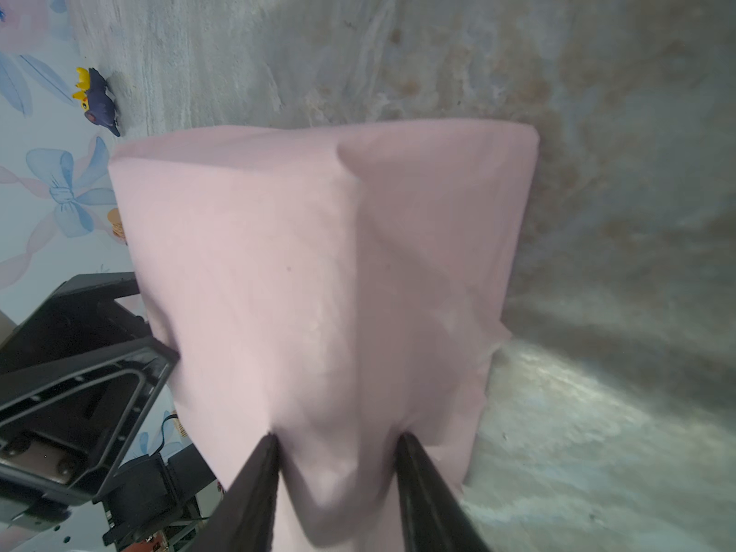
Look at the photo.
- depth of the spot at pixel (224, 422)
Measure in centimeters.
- About 11.4 centimeters.
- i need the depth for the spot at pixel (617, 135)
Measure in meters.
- About 0.085 meters.
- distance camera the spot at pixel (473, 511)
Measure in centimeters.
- About 14.9 centimeters.
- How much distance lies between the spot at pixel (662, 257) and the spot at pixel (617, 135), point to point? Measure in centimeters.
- About 3.1 centimeters.
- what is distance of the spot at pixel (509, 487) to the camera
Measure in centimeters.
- About 13.3 centimeters.
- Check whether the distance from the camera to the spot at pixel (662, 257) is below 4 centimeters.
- No.
